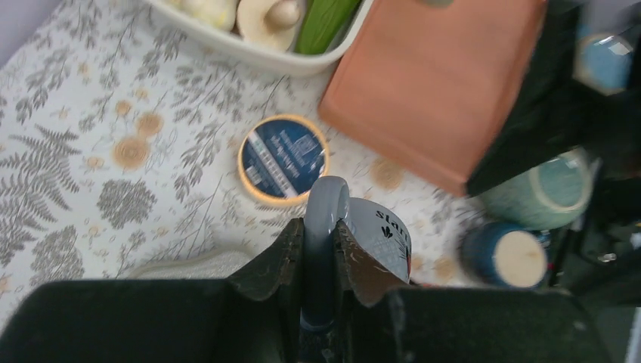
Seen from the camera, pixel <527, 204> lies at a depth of 36 cm.
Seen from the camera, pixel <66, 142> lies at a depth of 37 cm.
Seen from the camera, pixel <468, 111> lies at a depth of 44 cm.
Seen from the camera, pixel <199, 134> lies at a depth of 40 cm.
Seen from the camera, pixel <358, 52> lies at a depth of 43 cm.
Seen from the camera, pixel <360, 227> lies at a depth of 16 cm.
